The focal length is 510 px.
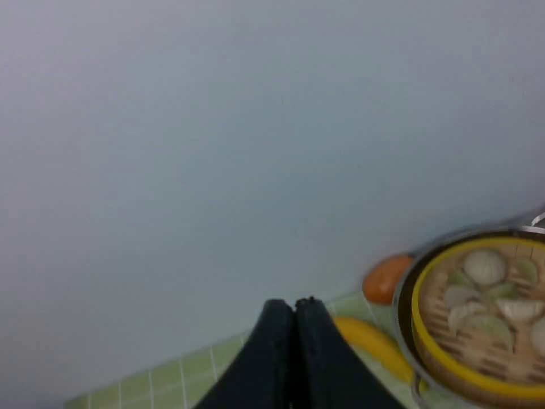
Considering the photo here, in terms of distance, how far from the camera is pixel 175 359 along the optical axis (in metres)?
0.747

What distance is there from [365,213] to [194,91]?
28.0 cm

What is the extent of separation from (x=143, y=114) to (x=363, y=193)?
0.278 meters

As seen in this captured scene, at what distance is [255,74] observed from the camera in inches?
18.44

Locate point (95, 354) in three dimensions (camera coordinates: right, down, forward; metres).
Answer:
(-0.241, 0.203, 0.701)

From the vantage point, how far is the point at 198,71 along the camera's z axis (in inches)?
17.79

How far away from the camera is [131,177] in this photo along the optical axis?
515 millimetres

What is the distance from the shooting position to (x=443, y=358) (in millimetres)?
537

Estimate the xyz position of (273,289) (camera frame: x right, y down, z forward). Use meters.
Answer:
(0.001, 0.116, 0.700)

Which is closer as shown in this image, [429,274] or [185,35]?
[185,35]

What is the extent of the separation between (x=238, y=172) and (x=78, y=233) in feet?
0.594

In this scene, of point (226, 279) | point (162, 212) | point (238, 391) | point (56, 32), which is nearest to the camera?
point (238, 391)

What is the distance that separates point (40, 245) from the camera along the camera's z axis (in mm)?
547

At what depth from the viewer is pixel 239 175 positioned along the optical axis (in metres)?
0.546

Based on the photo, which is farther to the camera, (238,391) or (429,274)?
(429,274)

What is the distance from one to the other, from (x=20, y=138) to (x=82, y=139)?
0.051 meters

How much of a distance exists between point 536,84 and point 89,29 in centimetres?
45.9

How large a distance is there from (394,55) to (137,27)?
237 mm

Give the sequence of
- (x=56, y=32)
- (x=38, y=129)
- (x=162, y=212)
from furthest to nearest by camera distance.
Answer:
(x=162, y=212) → (x=38, y=129) → (x=56, y=32)

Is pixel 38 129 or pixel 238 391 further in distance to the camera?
pixel 38 129

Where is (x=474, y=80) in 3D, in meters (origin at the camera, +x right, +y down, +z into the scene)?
(0.213, -0.130, 0.539)

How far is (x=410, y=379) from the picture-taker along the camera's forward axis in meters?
0.607

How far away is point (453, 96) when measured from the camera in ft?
1.793
